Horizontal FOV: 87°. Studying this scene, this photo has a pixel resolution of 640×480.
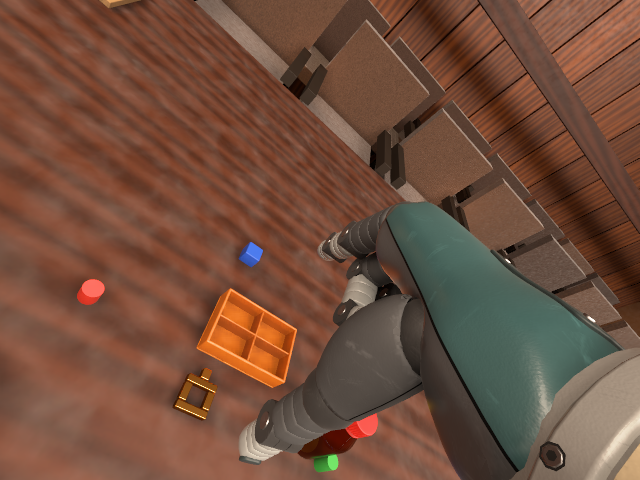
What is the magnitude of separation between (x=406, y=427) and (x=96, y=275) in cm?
59.1

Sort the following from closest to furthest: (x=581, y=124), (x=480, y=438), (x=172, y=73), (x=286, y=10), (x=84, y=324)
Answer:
(x=480, y=438)
(x=84, y=324)
(x=172, y=73)
(x=286, y=10)
(x=581, y=124)

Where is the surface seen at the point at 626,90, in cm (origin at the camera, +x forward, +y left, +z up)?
(232.0, -210.5, 102.7)

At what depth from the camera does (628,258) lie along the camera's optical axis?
322.6 centimetres

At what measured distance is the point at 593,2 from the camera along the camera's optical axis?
2.043m

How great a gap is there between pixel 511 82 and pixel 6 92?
2.783 metres

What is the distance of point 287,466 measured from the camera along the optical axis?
455 millimetres

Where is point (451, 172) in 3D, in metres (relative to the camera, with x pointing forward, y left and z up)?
(2.026, -0.789, 0.405)

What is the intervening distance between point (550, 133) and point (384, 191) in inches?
85.94

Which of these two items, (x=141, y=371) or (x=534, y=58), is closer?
(x=141, y=371)

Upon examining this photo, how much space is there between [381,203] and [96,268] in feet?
2.778

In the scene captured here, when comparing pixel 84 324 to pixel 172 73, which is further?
pixel 172 73

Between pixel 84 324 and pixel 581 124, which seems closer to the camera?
pixel 84 324

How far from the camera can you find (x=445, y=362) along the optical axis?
0.253 feet

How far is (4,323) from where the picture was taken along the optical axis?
1.101 ft

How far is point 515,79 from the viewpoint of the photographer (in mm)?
2375

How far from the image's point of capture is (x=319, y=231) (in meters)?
0.784

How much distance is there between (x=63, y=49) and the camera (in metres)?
0.554

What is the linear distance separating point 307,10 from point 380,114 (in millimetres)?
615

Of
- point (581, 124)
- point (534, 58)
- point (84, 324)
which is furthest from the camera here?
point (581, 124)

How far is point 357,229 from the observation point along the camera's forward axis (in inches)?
6.64

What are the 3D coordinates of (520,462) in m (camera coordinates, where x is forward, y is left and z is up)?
(0.060, -0.036, -0.040)

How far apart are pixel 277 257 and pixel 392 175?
1.235 m
